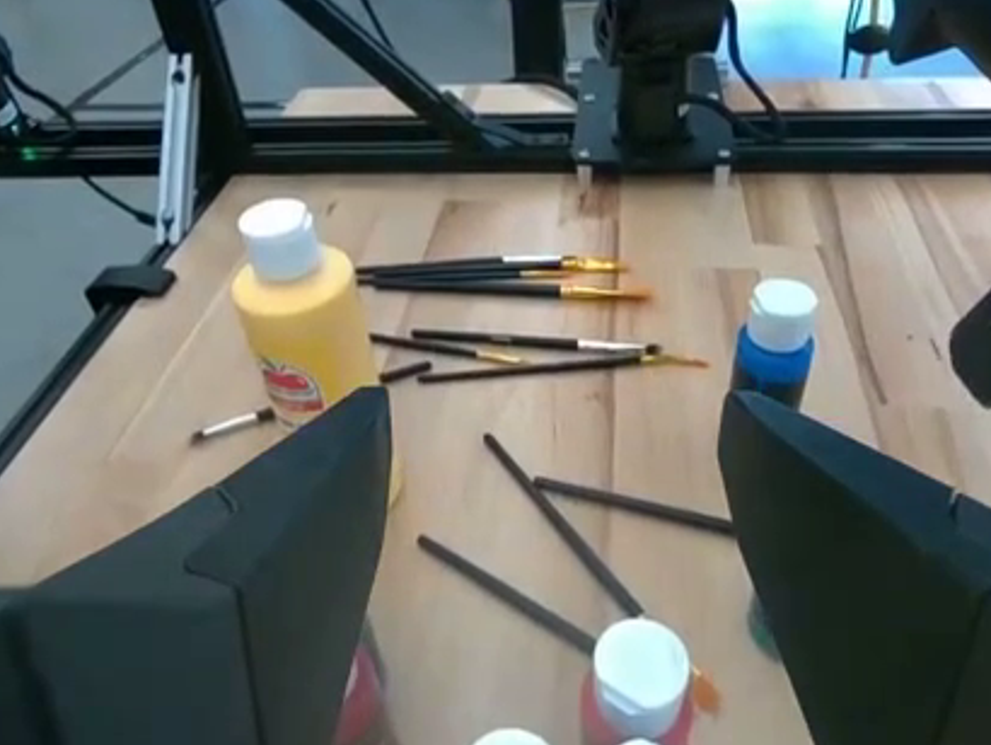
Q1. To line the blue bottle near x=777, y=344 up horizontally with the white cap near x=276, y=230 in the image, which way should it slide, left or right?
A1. left

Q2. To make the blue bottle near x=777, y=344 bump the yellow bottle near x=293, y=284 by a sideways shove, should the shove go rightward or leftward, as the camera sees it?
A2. leftward

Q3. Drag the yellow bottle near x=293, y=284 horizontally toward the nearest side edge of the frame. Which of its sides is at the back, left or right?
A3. right

